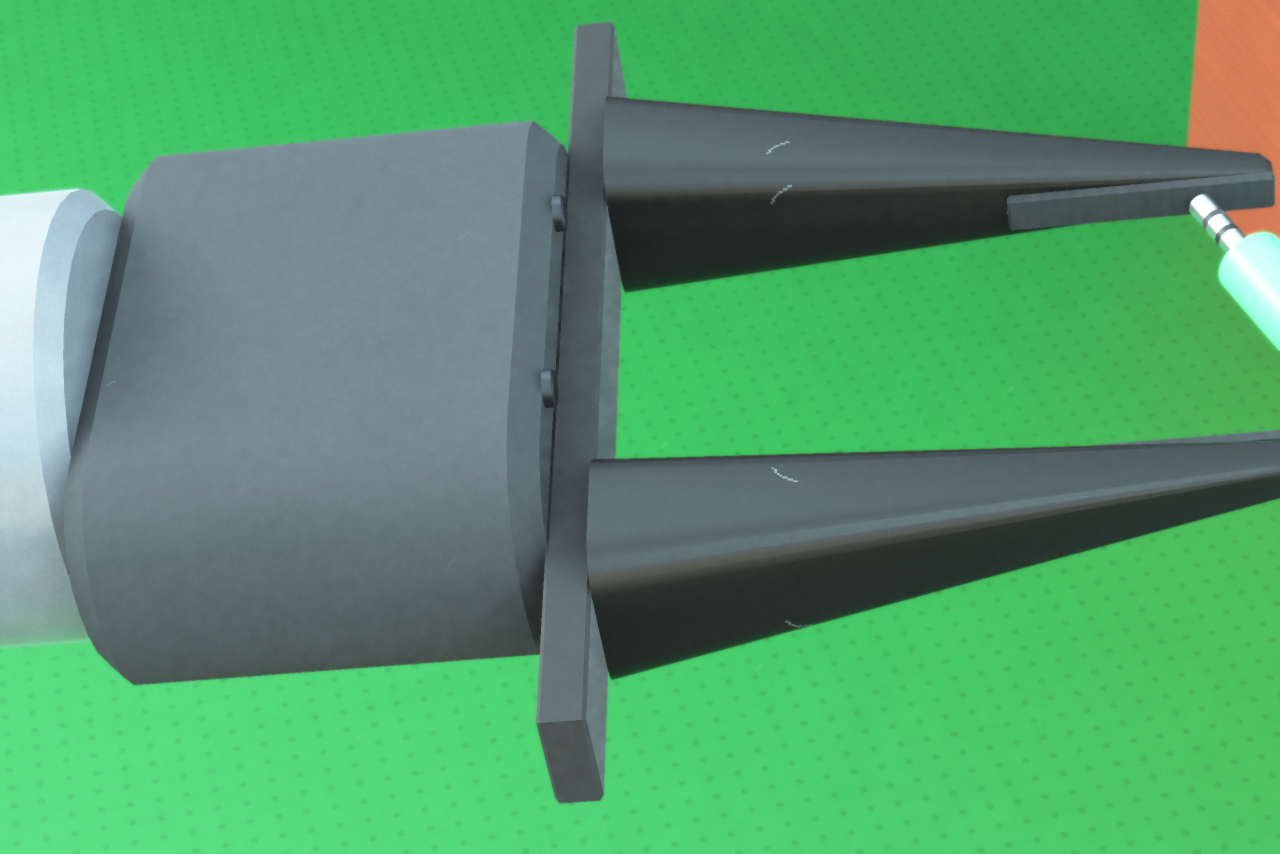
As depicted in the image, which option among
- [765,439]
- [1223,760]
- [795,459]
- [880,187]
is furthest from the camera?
[765,439]

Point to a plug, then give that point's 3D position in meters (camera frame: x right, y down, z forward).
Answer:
[1245, 265], at (0.080, -0.021, 0.397)

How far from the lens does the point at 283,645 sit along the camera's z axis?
382 mm

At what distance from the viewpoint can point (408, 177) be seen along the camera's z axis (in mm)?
410

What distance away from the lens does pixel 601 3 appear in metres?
2.751

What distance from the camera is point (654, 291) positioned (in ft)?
7.672

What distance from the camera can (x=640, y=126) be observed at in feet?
1.385

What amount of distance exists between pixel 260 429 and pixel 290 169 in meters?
0.051

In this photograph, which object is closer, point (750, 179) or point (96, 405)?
point (96, 405)

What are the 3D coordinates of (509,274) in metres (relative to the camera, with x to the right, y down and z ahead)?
(-0.017, -0.020, 0.393)

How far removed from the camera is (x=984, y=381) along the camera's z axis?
222.1 cm

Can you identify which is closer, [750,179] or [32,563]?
[32,563]

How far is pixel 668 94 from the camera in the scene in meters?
2.603

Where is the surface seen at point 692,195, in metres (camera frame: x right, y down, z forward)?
(0.007, -0.032, 0.416)

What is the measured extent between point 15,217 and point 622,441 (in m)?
1.775

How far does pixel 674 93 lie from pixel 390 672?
31.75 inches

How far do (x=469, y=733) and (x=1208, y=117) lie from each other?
87.1cm

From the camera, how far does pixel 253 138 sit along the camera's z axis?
2561 mm
